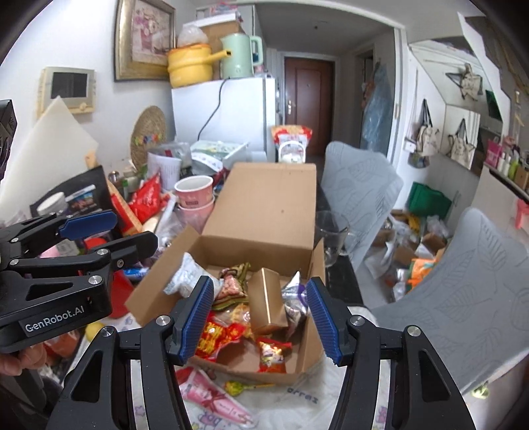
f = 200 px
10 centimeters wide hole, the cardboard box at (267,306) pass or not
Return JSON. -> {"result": true}
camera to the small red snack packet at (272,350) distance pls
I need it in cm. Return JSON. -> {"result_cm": 25.8}
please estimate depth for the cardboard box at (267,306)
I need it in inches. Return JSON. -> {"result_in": 10.9}
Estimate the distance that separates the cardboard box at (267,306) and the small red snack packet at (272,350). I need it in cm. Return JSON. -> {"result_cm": 6.8}
